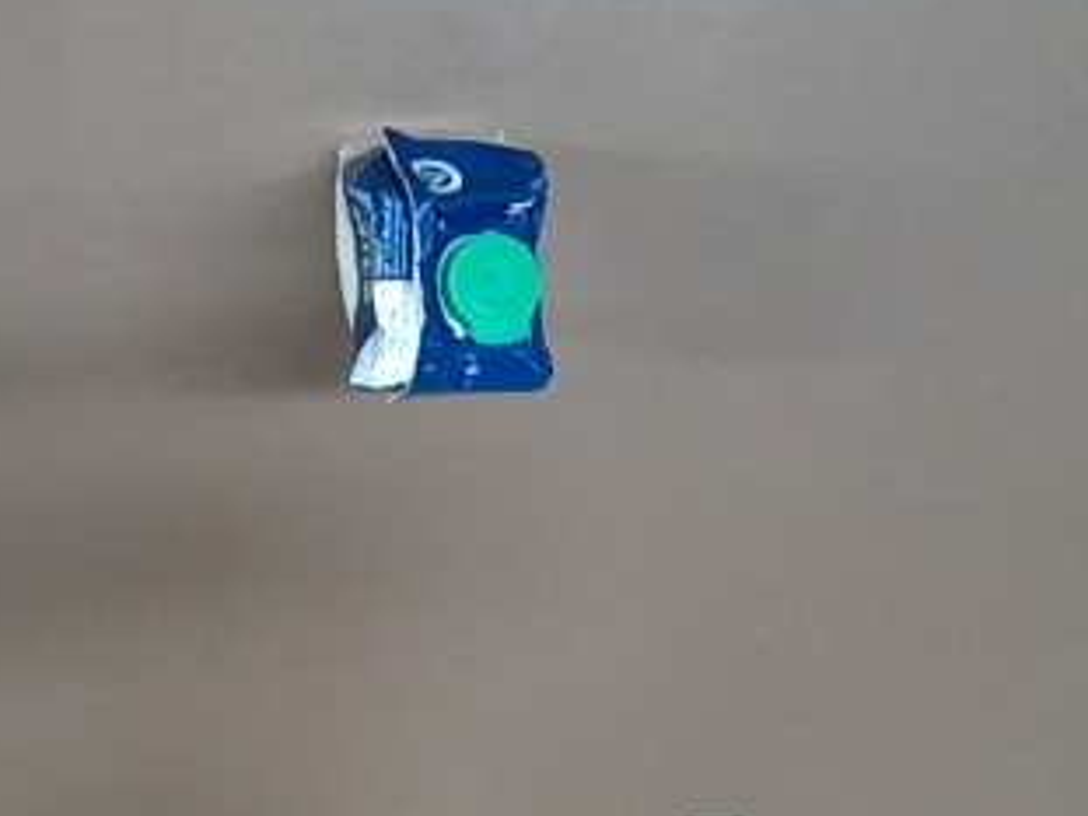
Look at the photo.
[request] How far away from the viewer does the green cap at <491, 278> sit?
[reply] It's roughly 42.4 centimetres from the lens.
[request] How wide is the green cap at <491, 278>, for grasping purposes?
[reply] It measures about 3.1 centimetres.
